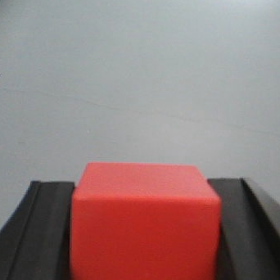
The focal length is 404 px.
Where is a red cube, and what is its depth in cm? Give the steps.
Location: (145, 238)
Opposite edges: (70, 234), (219, 234)
Span in the image = 219 - 70 = 149 px
Real span ≈ 3.5 cm
Depth = focal length * real span / span in the image = 404 * 3.5 / 149 = 9.5 cm
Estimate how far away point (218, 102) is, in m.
1.47
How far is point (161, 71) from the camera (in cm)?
158.7
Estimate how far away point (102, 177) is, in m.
0.11
